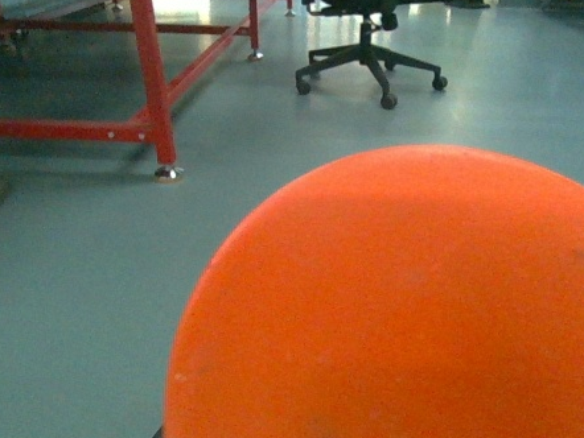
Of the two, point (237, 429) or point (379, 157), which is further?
point (379, 157)

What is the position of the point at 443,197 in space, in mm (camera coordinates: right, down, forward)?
(24, -3, 82)

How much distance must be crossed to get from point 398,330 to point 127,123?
58.78 inches

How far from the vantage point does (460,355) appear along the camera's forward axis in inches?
2.72

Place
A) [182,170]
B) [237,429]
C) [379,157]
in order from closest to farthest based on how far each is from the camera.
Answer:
[237,429] < [379,157] < [182,170]

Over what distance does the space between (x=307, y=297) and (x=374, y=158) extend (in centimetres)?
3.0

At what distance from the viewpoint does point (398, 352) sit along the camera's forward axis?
70mm

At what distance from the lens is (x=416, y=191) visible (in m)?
0.083

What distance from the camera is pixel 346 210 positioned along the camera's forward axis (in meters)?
0.082

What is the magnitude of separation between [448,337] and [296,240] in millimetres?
26

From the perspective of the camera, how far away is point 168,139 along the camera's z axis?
1.449 metres

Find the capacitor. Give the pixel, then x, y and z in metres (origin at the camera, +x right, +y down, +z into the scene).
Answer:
(452, 348), at (0.021, 0.018, 0.070)

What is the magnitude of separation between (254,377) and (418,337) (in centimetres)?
2.3

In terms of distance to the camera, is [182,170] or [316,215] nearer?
[316,215]

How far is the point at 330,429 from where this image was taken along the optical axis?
0.065 metres

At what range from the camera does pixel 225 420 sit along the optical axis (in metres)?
0.067

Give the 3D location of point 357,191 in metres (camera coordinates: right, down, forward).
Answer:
(0.010, -0.004, 0.084)

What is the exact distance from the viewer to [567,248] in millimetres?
75
